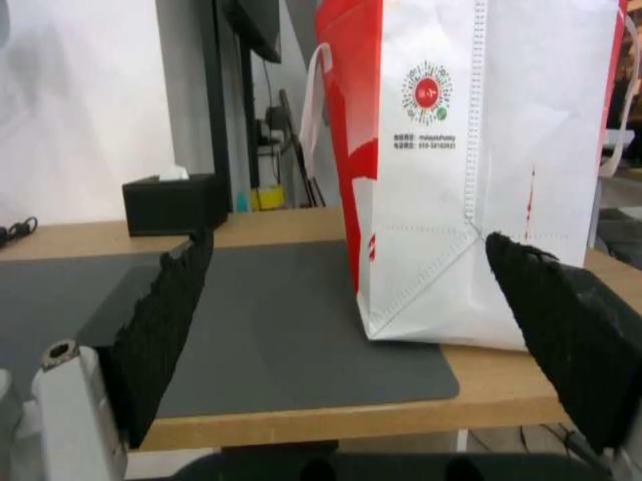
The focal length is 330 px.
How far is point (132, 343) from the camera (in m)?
0.078
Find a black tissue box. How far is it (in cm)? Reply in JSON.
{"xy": [171, 204], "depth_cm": 71.9}
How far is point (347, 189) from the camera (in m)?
0.346
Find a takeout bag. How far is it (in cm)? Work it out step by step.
Location: (442, 201)
Edge pixels: (338, 175), (598, 175)
Size in pixels = 598 - 338 = 260 px
Physical size ≈ 25.3 cm
Distance from the camera = focal length · physical size / size in pixels = 330 · 25.3 / 260 = 32.1 cm
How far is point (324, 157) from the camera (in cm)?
289.5
